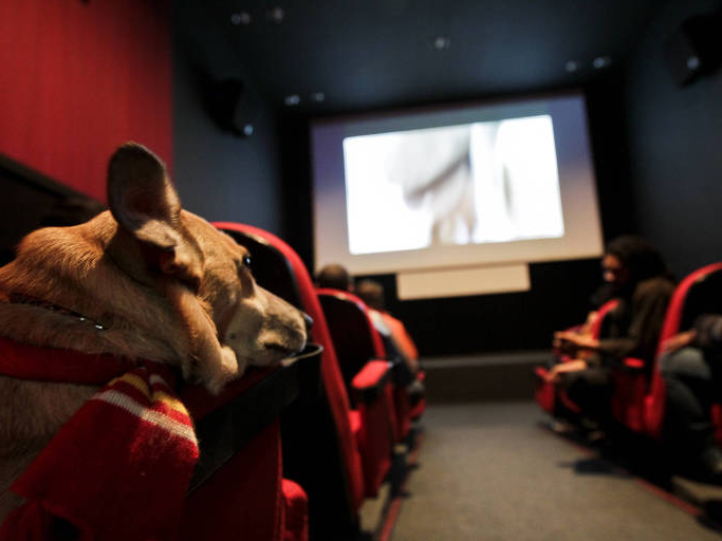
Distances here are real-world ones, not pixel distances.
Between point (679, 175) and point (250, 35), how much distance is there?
4568 millimetres

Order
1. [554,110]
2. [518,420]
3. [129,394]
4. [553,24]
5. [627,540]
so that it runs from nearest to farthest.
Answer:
[129,394]
[627,540]
[518,420]
[553,24]
[554,110]

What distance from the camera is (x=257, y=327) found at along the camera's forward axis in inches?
32.3

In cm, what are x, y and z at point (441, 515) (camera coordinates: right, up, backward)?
(34, -103, -172)

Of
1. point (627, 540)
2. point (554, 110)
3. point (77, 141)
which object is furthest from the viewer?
point (554, 110)

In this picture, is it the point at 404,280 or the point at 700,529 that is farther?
the point at 404,280

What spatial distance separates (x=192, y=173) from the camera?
10.9 feet

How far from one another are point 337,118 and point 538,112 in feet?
8.89

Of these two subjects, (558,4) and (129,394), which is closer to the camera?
(129,394)

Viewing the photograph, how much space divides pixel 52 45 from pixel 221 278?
77.7 inches

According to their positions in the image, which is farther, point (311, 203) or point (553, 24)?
point (311, 203)

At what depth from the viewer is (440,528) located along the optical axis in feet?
5.21

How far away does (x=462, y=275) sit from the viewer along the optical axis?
5.32 meters

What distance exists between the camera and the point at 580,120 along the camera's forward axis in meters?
5.29

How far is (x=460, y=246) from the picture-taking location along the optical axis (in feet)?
17.3

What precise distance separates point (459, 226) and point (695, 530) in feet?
13.3

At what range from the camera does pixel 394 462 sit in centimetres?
253

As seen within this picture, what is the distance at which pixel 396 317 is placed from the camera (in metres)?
5.56

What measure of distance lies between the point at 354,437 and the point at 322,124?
530cm

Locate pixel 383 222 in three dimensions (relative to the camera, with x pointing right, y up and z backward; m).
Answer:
(0.30, 0.64, -5.45)

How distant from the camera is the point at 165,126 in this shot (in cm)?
291

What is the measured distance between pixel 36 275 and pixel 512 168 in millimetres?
5302

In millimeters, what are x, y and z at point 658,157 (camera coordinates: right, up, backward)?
(3261, 1236, -4468)
